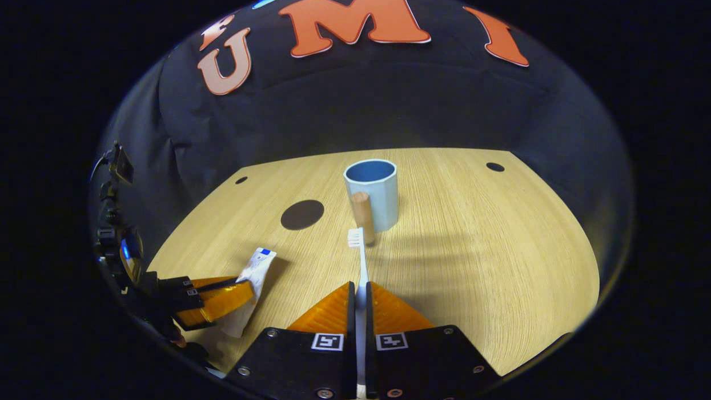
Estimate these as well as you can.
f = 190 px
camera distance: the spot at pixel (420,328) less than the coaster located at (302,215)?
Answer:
yes
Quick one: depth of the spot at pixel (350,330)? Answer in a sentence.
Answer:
Along the camera's viewing axis, the spot at pixel (350,330) is 72 mm out.
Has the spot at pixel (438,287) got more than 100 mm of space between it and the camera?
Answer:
yes
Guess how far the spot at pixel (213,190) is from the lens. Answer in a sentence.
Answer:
The spot at pixel (213,190) has a depth from the camera of 684 mm.
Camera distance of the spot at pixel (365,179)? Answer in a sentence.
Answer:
The scene depth at the spot at pixel (365,179) is 300 mm.
